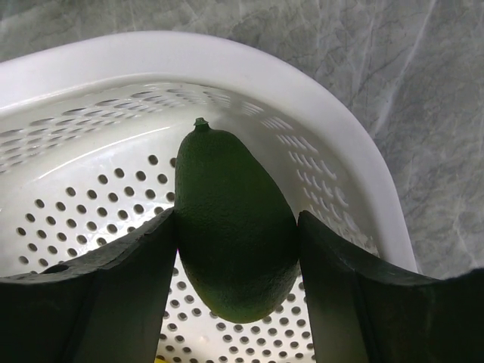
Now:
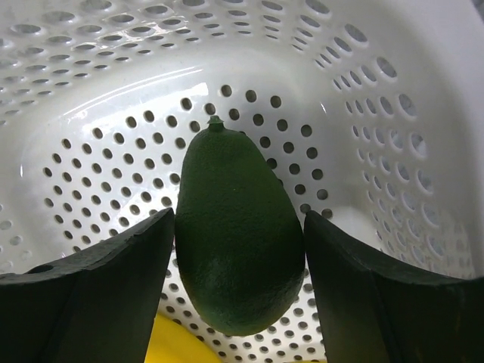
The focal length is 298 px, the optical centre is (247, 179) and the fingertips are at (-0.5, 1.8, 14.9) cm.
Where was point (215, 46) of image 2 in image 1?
[175, 112]
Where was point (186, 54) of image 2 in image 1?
[150, 119]
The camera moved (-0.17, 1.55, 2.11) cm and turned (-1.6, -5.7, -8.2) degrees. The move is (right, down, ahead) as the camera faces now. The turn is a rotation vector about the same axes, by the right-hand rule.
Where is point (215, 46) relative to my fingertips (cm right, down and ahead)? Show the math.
In image 1: (175, 112)
Lens distortion: small
Without the rotation = (175, 112) rotated by (1.6, 5.7, 8.2) degrees = (216, 97)
Parallax in y = 97 - 46 = 51 px
Pixels from centre = 97 - 179 = -82 px
Depth = (focal length * move down - pixels from centre * move ahead) / parallax = (298 * 1.55 - (-82) * 2.11) / 51 = (461.9 - (-173.02)) / 51 = 634.92 / 51 = 12.4 cm
Right of the camera = (x - centre x) * depth / focal length = (215 - 247) * 12.4 / 298 = -1.3 cm
Down from the camera = (y - centre y) * depth / focal length = (46 - 179) * 12.4 / 298 = -5.5 cm
Offset = (right, down, depth) - fingertips = (-1.3, -5.5, 12.4) - (-0.5, 1.8, 14.9) = (-0.8, -7.3, -2.5) cm
Between the fingers? no
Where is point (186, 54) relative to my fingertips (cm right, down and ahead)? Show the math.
In image 1: (150, 119)
Lens distortion: small
Without the rotation = (150, 119) rotated by (1.6, 5.7, 8.2) degrees = (191, 101)
Parallax in y = 101 - 54 = 47 px
Pixels from centre = 101 - 179 = -78 px
Depth = (focal length * move down - pixels from centre * move ahead) / parallax = (298 * 1.55 - (-78) * 2.11) / 47 = (461.9 - (-164.58)) / 47 = 626.48 / 47 = 13.3 cm
Right of the camera = (x - centre x) * depth / focal length = (186 - 247) * 13.3 / 298 = -2.7 cm
Down from the camera = (y - centre y) * depth / focal length = (54 - 179) * 13.3 / 298 = -5.6 cm
Offset = (right, down, depth) - fingertips = (-2.7, -5.6, 13.3) - (-0.5, 1.8, 14.9) = (-2.2, -7.4, -1.6) cm
Between the fingers? no
